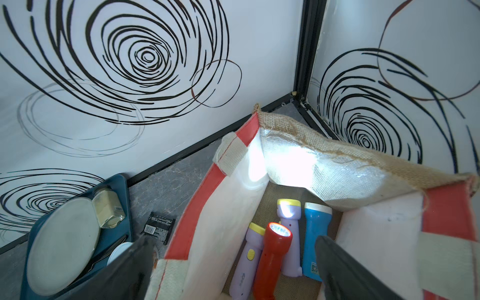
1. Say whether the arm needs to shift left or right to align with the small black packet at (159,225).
Relative to my fingers, the small black packet at (159,225) is on my left.
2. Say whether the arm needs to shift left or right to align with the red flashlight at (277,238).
Relative to my fingers, the red flashlight at (277,238) is on my right.
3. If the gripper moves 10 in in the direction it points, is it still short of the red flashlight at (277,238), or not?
Nope
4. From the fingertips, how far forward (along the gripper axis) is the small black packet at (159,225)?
To be level with the small black packet at (159,225), the gripper must still advance 216 mm.
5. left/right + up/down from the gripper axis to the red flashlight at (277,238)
In the end effector's frame, pointing the fingers straight at the red flashlight at (277,238) calls for a shift of 68 mm right and 157 mm down.
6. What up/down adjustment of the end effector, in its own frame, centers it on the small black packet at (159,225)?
The TCP, moving up or down in the gripper's frame to center on the small black packet at (159,225), needs to go 241 mm down.
